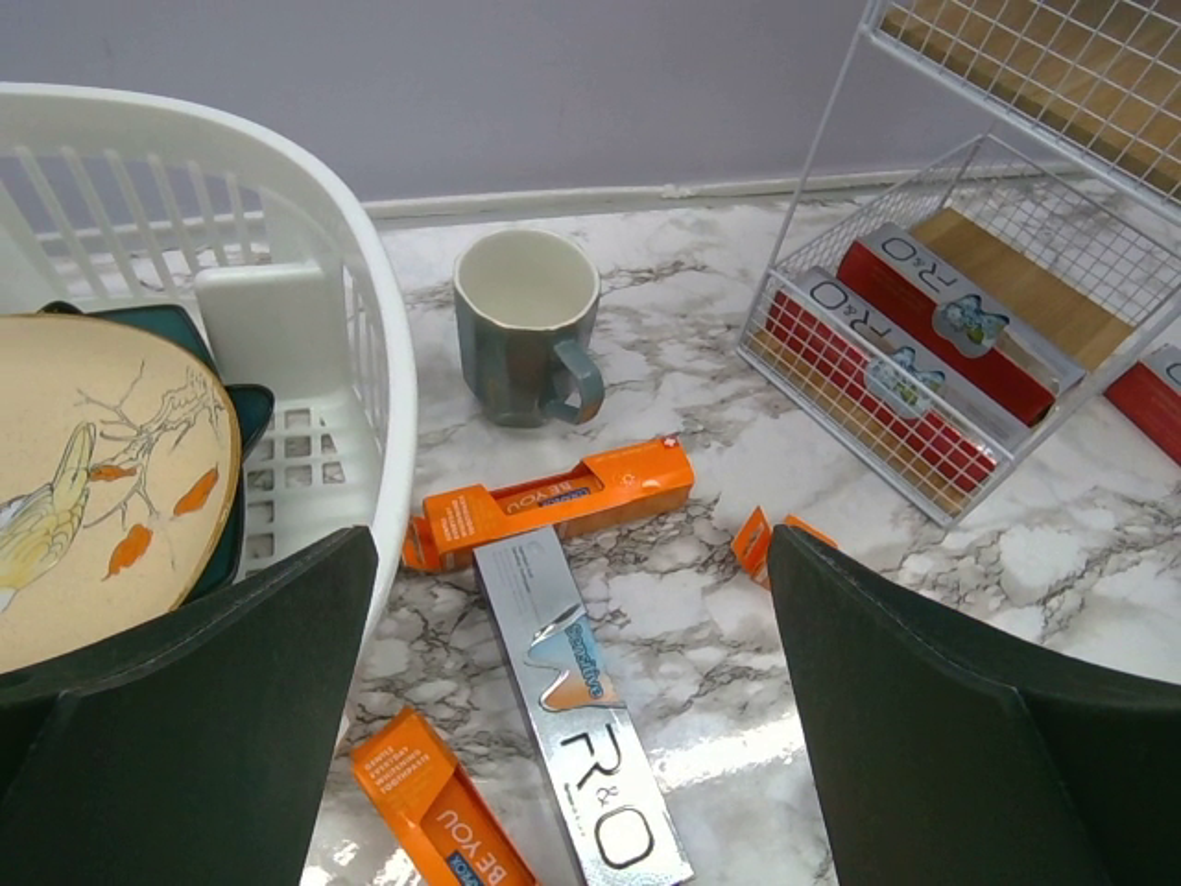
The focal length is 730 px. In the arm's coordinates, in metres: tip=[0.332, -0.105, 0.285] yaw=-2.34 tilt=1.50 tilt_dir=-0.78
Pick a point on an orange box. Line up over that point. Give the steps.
Orange box: pixel (408, 770)
Where the gripper would land: (521, 795)
Gap right in the image ≈ -0.054 m
Gap up in the image ≈ 0.004 m
Image right, in the arm's axes = (cos(yaw), sin(yaw)) = (cos(-2.34), sin(-2.34)) = (-0.696, -0.718)
Image up, in the arm's axes = (-sin(yaw), cos(yaw)) = (0.718, -0.696)
Move = gap right × image right + gap up × image up = -0.054 × (-0.696, -0.718) + 0.004 × (0.718, -0.696) = (0.040, 0.036) m
New position = tip + move = (0.332, -0.105) + (0.040, 0.036) = (0.372, -0.069) m
Distance to move = √(0.040² + 0.036²) = 0.054 m
Already lined up (within 0.02 m)? 0.054 ≥ 0.02, so no
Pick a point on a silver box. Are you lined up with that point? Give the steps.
Silver box: pixel (613, 807)
Where the gripper would land: (521, 795)
Gap right in the image ≈ 0.042 m
Gap up in the image ≈ -0.011 m
Image right, in the arm's axes = (cos(yaw), sin(yaw)) = (cos(-2.34), sin(-2.34)) = (-0.696, -0.718)
Image up, in the arm's axes = (-sin(yaw), cos(yaw)) = (0.718, -0.696)
Move = gap right × image right + gap up × image up = 0.042 × (-0.696, -0.718) + (-0.011) × (0.718, -0.696) = (-0.037, -0.023) m
New position = tip + move = (0.332, -0.105) + (-0.037, -0.023) = (0.295, -0.128) m
Distance to move = √((-0.037)² + (-0.023)²) = 0.044 m
Lined up (within 0.02 m)? 0.044 ≥ 0.02, so no
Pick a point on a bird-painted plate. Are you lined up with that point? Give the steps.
Bird-painted plate: pixel (120, 447)
Where the gripper would land: (521, 795)
Gap right in the image ≈ -0.215 m
Gap up in the image ≈ 0.143 m
Image right, in the arm's axes = (cos(yaw), sin(yaw)) = (cos(-2.34), sin(-2.34)) = (-0.696, -0.718)
Image up, in the arm's axes = (-sin(yaw), cos(yaw)) = (0.718, -0.696)
Move = gap right × image right + gap up × image up = -0.215 × (-0.696, -0.718) + 0.143 × (0.718, -0.696) = (0.252, 0.055) m
New position = tip + move = (0.332, -0.105) + (0.252, 0.055) = (0.584, -0.050) m
Distance to move = √(0.252² + 0.055²) = 0.258 m
Lined up (within 0.02 m)? 0.258 ≥ 0.02, so no
